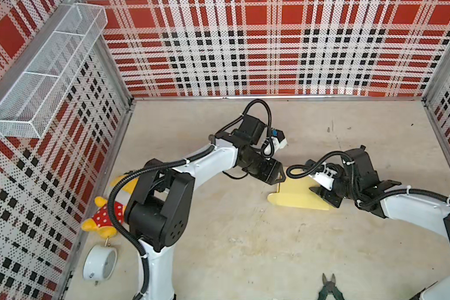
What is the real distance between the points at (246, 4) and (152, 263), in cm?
76.6
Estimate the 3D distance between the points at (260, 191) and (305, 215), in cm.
15.4
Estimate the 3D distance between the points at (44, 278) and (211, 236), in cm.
42.7
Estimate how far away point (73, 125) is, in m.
0.941
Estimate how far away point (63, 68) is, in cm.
72.5
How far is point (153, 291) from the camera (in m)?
0.603
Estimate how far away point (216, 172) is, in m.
0.661
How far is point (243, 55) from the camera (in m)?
1.143
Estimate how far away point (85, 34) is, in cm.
81.1
